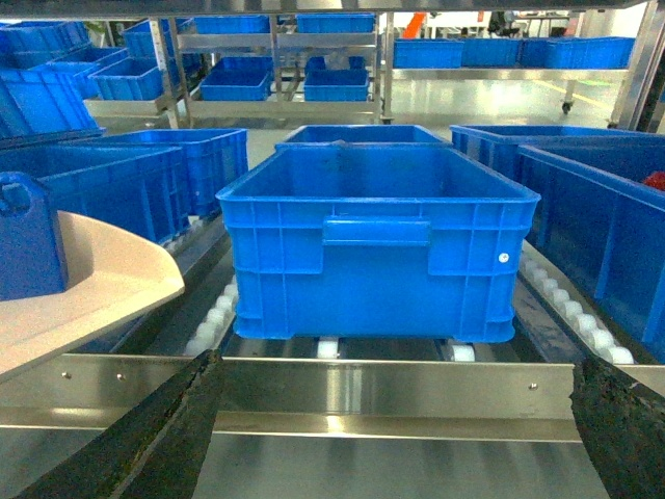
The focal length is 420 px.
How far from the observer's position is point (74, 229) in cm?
34.4

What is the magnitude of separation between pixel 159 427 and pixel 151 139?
128.4 centimetres

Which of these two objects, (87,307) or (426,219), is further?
(426,219)

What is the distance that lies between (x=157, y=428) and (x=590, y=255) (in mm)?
615

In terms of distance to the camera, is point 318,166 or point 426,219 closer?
point 426,219

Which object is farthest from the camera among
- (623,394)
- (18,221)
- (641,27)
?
(641,27)

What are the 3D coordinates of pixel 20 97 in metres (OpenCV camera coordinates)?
(-0.763, -0.382, 0.976)

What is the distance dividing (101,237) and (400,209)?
0.265 meters

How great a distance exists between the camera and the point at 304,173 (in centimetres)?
80.1

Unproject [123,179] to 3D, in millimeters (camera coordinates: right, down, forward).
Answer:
(-338, -122, 639)

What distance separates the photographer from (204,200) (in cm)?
90.7

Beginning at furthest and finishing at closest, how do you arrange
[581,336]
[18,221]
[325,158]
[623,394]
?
1. [325,158]
2. [581,336]
3. [18,221]
4. [623,394]

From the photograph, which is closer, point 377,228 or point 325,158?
point 377,228

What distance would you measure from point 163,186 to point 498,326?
0.618 metres

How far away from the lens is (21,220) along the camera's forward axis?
0.293 meters

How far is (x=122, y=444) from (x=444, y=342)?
0.443 metres

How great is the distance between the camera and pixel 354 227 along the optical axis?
0.388m

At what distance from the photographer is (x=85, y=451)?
0.069 meters

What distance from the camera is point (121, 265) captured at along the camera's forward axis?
1.148 feet

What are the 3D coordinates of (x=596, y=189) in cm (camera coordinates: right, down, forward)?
(33.1, -8.8, 53.2)

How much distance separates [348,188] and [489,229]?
446mm

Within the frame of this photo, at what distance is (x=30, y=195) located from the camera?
0.969ft

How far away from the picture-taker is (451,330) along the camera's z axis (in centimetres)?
44.7
